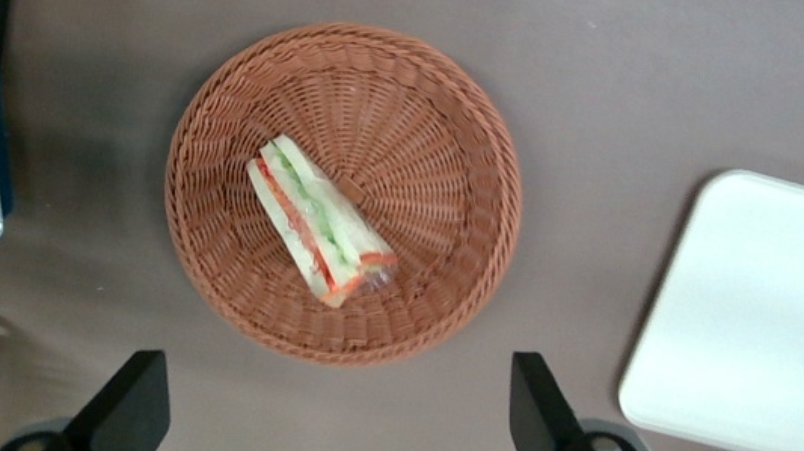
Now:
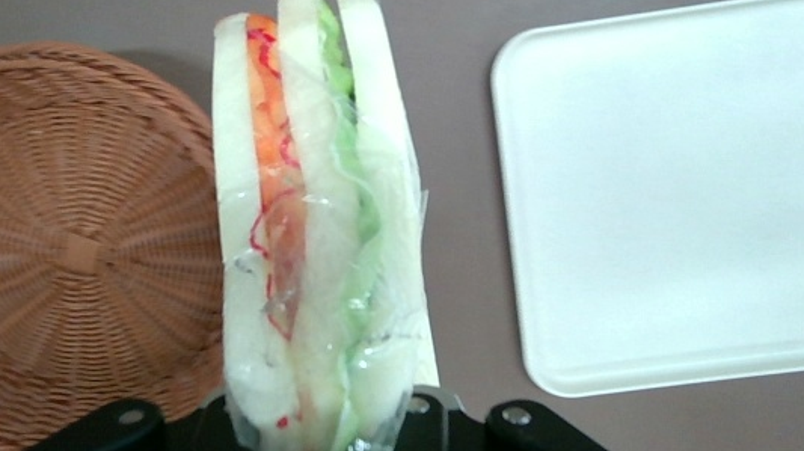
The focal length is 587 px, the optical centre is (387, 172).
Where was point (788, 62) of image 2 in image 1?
out of view
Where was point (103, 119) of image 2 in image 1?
[409, 102]
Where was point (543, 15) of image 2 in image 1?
[755, 162]
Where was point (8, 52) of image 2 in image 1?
[392, 38]
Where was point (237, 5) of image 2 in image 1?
[545, 58]
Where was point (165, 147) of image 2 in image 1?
[445, 140]
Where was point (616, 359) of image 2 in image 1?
[679, 411]
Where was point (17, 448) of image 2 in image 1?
[243, 319]
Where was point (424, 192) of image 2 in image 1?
[611, 249]
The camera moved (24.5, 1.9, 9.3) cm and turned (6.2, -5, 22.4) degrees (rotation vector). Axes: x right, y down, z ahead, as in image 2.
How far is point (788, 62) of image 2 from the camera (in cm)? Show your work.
In image 1: out of view, so can't triangulate
Estimated depth ≈ 39.4 cm
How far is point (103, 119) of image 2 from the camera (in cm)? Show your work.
In image 1: (409, 102)
Lens distortion: small
Without the rotation = (409, 102) rotated by (-6.2, 5, -22.4) degrees = (443, 151)
Disparity in x = 443 - 103 = 340 px
Pixels from centre = 443 - 387 = 56 px
Depth = (focal length · move right - pixels from centre · move ahead) / disparity = (587 · 24.5 - 56 · 9.3) / 340 = (14381.5 - 520.8) / 340 = 13860.7 / 340 = 40.8 cm
